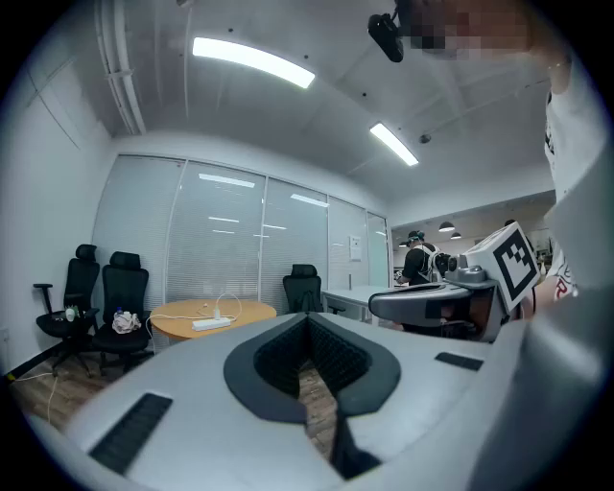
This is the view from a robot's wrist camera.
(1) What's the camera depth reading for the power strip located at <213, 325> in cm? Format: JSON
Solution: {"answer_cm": 68}
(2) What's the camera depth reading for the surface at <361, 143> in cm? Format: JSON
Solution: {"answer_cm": 251}
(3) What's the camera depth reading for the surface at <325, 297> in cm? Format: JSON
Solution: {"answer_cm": 206}
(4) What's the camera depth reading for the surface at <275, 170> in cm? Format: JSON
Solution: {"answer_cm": 201}
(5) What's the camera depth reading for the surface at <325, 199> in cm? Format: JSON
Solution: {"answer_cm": 242}
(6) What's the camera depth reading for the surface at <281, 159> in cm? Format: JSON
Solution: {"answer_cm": 208}
